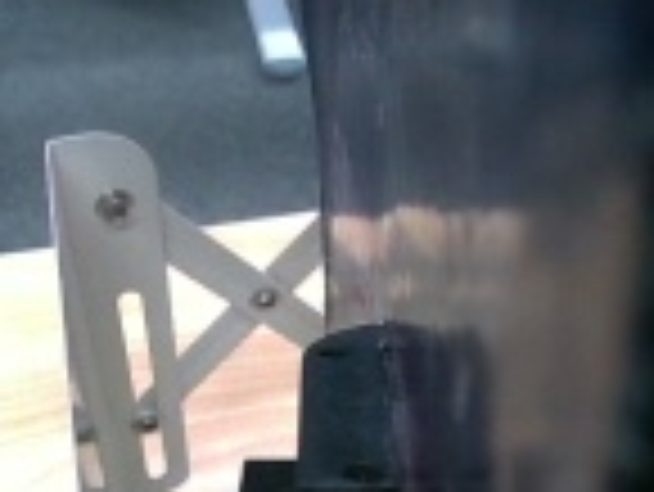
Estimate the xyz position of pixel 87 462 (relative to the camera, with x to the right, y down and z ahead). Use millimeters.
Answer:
(-73, 66, 291)

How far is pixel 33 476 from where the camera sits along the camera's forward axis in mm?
356

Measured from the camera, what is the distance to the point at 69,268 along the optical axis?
0.241m

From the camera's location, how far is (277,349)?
39.5 centimetres

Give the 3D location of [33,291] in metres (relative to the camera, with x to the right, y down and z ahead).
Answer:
(-0.126, 0.020, 0.421)

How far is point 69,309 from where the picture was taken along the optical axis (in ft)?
0.796

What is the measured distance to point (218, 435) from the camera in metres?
0.365

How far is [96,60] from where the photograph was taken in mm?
1609

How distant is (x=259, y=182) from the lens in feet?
4.650

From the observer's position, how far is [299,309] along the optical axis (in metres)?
0.284

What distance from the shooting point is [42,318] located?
16.14 inches
